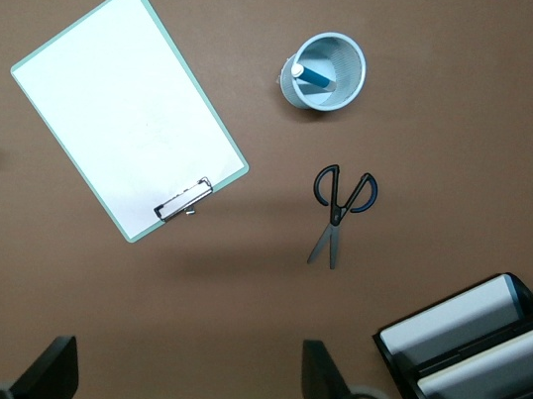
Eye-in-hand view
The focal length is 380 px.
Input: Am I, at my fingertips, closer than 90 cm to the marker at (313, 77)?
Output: yep
